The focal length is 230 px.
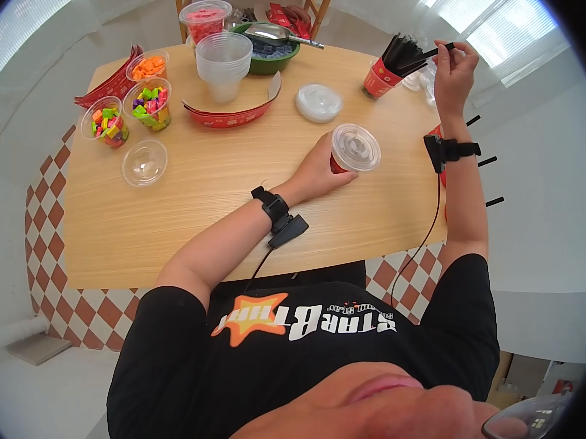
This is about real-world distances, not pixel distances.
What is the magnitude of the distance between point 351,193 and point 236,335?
36.4cm

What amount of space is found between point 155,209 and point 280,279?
312mm

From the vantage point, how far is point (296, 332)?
0.232 meters

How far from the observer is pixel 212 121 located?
0.368m

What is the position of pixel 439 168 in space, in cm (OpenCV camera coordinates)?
(27.1, -9.5, 34.5)

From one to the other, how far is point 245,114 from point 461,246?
0.434 metres

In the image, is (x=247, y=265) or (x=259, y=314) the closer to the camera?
(x=259, y=314)

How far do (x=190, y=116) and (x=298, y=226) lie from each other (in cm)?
31.4

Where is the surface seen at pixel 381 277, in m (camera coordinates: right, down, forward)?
(0.548, 0.346, 1.273)

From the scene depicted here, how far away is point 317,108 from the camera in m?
0.442

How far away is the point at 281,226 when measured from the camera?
14.68 inches

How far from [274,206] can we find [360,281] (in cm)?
38.5

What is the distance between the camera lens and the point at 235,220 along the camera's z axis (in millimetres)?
332

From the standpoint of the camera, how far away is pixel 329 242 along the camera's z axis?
42.3cm

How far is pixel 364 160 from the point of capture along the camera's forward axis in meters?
0.367

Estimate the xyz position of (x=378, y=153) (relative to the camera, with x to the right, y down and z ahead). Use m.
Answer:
(0.160, -0.121, 0.386)

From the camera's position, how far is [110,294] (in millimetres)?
887

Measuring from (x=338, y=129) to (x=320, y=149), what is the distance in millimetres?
49

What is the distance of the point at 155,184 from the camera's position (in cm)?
36.2
